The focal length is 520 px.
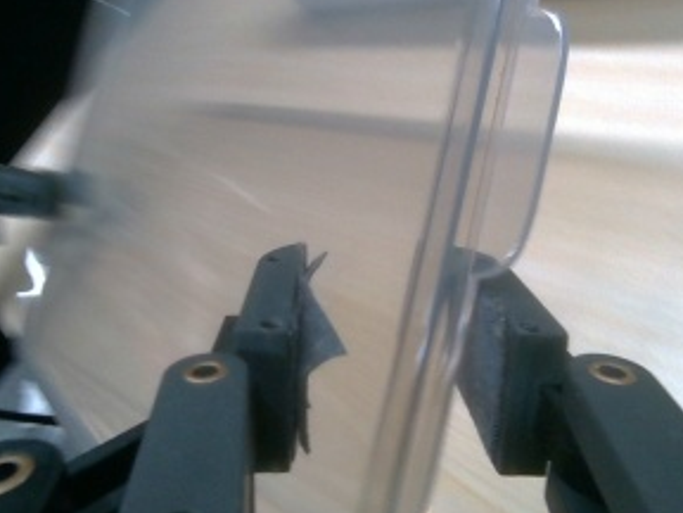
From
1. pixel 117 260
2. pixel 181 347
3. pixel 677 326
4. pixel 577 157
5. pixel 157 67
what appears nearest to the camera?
pixel 677 326

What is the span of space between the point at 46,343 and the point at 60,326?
0.012 metres

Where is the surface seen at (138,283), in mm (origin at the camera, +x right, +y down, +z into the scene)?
(-107, 14, 270)

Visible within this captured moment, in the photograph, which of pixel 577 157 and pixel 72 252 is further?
pixel 72 252

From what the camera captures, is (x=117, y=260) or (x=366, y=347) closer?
(x=366, y=347)

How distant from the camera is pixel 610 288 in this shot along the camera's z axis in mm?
155

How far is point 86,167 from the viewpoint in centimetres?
37.2

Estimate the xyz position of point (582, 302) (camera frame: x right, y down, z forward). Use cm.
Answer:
(7.3, 1.4, 15.7)

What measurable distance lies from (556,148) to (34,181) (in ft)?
0.902

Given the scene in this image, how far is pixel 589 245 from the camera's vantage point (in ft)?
0.539

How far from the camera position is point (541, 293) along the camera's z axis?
0.538 feet

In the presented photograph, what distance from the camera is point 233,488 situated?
5.0 cm

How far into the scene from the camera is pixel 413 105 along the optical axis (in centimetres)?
23.2

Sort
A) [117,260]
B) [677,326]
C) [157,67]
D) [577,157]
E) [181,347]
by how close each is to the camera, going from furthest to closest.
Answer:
[157,67], [117,260], [181,347], [577,157], [677,326]

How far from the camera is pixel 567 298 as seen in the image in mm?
159

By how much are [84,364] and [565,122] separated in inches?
9.73

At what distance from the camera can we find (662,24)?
0.192m

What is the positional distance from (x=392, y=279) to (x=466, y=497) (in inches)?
3.11

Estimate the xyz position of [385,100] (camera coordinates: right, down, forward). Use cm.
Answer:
(2.1, -7.4, 24.4)

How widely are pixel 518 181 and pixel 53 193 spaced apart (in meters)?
0.288

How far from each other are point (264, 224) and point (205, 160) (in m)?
0.080

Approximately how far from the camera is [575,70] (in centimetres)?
20.1

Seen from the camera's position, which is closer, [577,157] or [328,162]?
[577,157]
